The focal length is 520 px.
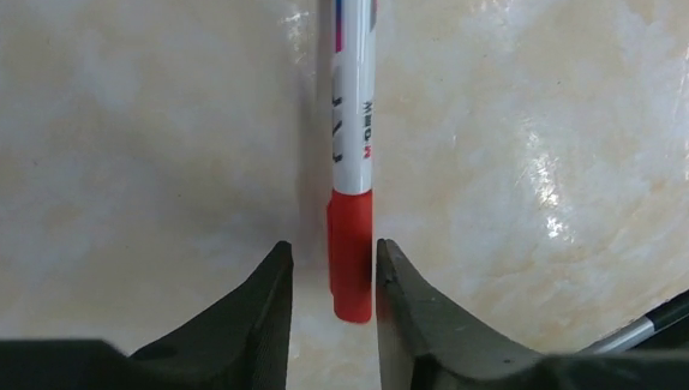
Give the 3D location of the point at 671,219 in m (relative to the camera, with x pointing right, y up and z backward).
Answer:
(0.126, -0.009, -0.201)

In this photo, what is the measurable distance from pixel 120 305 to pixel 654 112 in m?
0.179

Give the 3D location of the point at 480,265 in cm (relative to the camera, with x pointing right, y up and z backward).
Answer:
(4.8, -2.5, -18.3)

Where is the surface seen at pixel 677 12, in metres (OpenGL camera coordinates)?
(0.100, 0.055, -0.154)

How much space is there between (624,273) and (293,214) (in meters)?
0.142

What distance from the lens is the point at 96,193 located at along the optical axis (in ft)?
0.429

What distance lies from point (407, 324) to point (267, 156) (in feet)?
0.228

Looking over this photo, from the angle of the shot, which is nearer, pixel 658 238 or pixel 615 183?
pixel 615 183

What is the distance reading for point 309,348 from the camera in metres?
0.179

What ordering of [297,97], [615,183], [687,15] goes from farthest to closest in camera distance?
[615,183]
[687,15]
[297,97]

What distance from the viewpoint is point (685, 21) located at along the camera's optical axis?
6.18 inches

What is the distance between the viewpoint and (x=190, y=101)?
12.6cm

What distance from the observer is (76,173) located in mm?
127

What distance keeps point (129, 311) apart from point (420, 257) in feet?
0.302

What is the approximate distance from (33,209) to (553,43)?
14.7cm

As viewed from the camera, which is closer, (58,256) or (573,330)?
(58,256)

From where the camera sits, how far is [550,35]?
0.478ft

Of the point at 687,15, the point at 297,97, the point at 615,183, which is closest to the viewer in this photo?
the point at 297,97

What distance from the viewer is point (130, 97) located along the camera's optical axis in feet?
0.399

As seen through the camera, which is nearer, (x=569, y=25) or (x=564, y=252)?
(x=569, y=25)

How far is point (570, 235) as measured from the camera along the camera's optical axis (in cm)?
18.9

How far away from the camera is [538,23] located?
143mm

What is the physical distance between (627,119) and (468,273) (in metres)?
0.073
